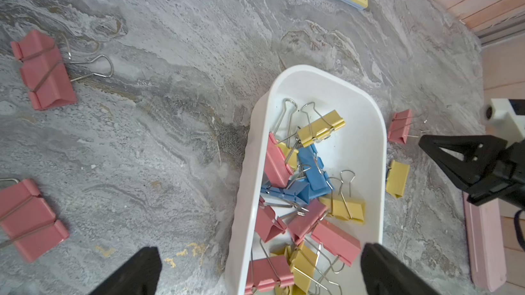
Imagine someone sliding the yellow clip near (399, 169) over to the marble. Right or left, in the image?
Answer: left
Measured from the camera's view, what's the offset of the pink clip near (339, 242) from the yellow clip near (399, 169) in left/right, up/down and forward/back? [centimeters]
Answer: left 13.0 cm, down 6.2 cm, back 9.6 cm
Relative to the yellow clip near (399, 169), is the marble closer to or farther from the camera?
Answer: closer
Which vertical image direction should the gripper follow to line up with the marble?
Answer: up
